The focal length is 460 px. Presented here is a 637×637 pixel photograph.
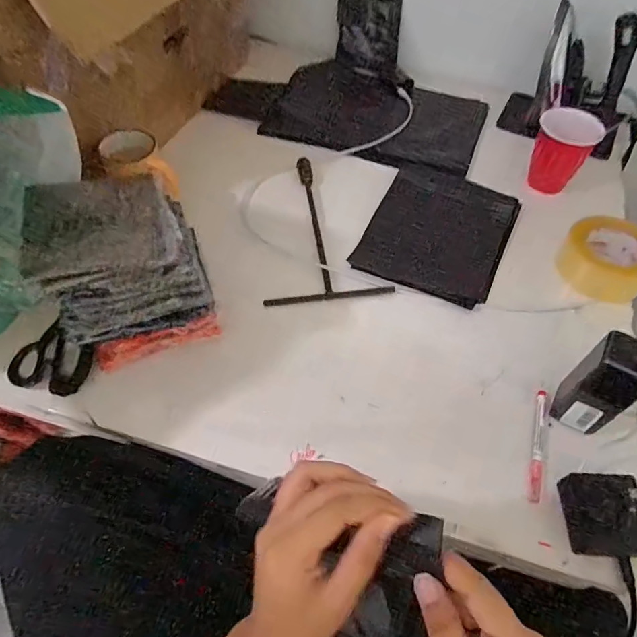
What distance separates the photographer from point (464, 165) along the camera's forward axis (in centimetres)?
81.3

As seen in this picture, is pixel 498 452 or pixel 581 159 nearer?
pixel 498 452

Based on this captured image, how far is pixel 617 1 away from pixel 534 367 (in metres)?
0.877

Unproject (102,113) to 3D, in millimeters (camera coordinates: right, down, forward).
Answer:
(-294, -279, 663)

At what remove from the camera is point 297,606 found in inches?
9.63

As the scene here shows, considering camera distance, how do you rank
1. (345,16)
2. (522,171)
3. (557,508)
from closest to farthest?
(557,508) < (522,171) < (345,16)

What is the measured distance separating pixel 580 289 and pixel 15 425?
99.4cm

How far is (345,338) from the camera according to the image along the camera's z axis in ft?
1.907

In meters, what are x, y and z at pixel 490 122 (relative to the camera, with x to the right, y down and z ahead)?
(0.337, -0.377, 0.896)

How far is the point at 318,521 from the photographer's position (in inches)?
9.80

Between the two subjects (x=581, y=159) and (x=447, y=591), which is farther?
(x=581, y=159)

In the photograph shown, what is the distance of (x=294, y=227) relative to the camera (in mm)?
755

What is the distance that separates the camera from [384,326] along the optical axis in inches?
23.22

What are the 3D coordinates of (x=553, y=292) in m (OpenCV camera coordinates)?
(0.341, -0.036, 0.648)

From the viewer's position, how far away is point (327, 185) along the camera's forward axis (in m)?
0.767

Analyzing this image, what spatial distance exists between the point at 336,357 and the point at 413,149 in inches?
18.45

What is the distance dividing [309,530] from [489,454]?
0.323 m

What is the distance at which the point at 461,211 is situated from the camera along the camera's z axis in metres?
0.728

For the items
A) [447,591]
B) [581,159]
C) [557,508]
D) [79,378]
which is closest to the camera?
[447,591]

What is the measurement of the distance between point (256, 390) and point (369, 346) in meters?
0.150

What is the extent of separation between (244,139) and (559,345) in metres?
0.615

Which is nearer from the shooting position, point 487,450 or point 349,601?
point 349,601

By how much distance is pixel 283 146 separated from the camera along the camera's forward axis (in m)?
0.830
